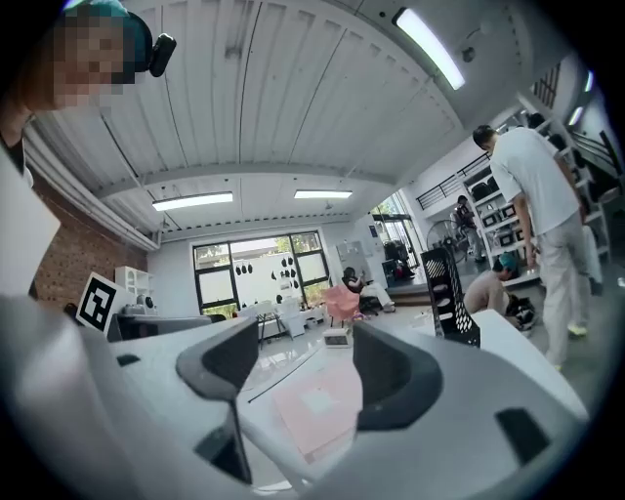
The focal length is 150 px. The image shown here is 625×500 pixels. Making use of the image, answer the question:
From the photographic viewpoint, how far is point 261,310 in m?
2.842

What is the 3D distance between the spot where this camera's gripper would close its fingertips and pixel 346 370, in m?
0.490

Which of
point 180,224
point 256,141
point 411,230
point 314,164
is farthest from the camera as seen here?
point 411,230

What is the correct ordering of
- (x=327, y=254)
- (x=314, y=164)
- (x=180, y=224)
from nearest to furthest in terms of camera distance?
(x=314, y=164)
(x=180, y=224)
(x=327, y=254)

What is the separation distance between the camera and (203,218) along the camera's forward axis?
109.88 inches

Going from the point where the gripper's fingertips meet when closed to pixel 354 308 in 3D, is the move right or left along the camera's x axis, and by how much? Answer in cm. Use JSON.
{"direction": "right", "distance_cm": 97.5}

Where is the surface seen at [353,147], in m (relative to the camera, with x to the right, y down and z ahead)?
(0.771, -1.614, 2.017)

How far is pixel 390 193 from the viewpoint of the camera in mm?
3301

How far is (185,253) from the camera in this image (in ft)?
9.540

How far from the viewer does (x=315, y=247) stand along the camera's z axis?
4482 millimetres

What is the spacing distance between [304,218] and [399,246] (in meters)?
3.510

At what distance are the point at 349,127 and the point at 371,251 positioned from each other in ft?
12.109

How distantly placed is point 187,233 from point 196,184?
160.9 cm

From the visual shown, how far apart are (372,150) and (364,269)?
2.875 meters

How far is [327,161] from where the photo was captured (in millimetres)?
2241

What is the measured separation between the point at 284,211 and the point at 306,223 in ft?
2.611

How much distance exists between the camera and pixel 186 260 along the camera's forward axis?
2.886 m

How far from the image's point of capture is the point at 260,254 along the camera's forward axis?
3.856 m

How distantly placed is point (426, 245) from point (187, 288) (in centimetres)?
887.1

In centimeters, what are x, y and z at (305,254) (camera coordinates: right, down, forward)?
(1.5, 15.1, 428.9)

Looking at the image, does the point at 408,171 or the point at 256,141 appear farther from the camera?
the point at 408,171

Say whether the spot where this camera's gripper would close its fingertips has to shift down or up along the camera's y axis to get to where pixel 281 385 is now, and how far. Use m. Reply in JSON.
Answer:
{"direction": "down", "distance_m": 0.427}

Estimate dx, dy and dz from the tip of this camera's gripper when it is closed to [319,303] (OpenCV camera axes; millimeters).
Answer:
(439, 1484, 3931)

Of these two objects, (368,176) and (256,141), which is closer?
(256,141)

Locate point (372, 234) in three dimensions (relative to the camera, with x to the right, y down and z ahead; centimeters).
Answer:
(245.9, -52.1, 504.2)

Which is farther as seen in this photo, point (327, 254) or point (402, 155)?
point (327, 254)

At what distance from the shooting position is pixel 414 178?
2689 millimetres
